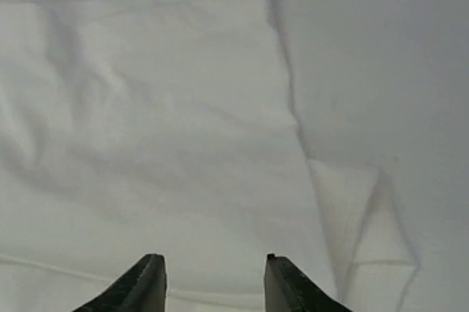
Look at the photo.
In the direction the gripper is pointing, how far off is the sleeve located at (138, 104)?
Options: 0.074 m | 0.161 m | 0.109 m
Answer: 0.161 m
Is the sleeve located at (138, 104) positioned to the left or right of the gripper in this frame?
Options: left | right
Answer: left
